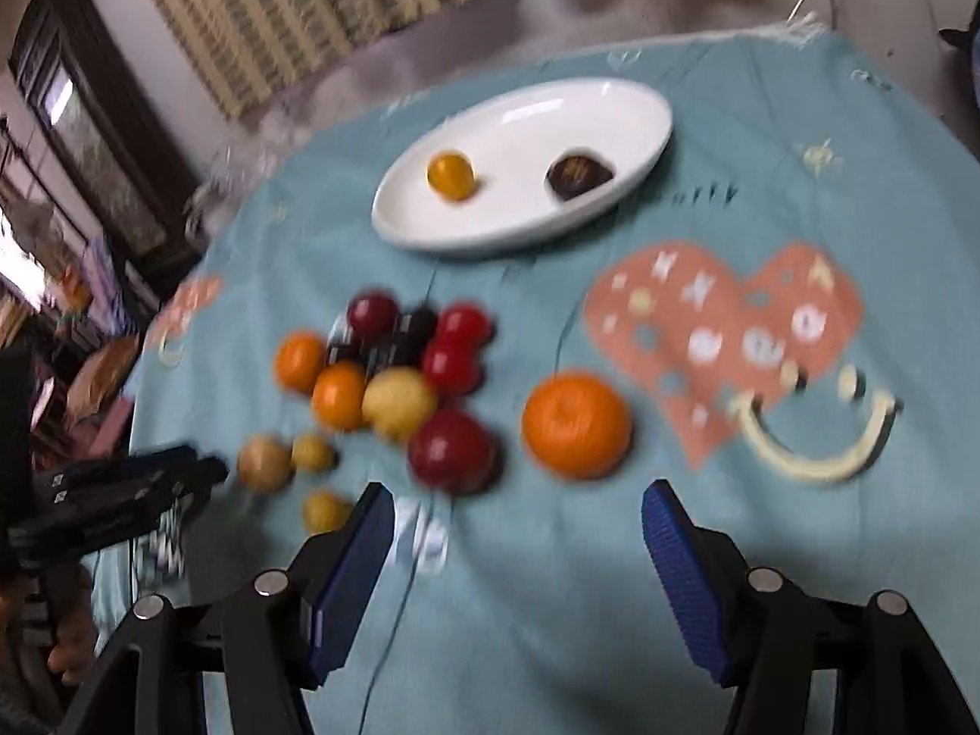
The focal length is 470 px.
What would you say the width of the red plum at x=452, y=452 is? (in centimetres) 4.0cm wide.
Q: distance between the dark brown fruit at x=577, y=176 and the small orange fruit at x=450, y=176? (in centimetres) Roughly 11.5cm.
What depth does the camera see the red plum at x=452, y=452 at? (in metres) Estimated at 0.195m.
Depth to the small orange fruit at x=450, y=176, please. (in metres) 0.353m.
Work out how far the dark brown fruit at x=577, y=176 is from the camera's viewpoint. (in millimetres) Close to 295mm.
